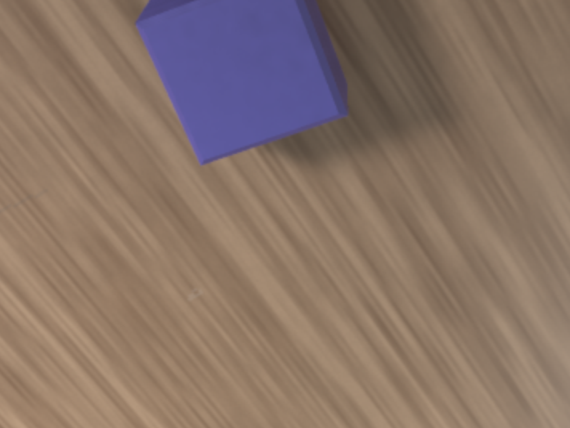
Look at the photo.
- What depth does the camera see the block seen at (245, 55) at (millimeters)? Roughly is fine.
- 202 mm
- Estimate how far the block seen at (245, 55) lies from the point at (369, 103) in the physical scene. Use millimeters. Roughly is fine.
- 38 mm
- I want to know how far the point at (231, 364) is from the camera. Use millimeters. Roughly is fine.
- 263 mm
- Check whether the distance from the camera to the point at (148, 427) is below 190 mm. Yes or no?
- no
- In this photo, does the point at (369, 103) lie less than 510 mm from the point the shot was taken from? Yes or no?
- yes
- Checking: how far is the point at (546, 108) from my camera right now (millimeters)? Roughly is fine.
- 227 mm
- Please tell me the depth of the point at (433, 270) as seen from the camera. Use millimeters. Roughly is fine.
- 247 mm
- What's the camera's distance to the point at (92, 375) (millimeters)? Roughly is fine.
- 266 mm
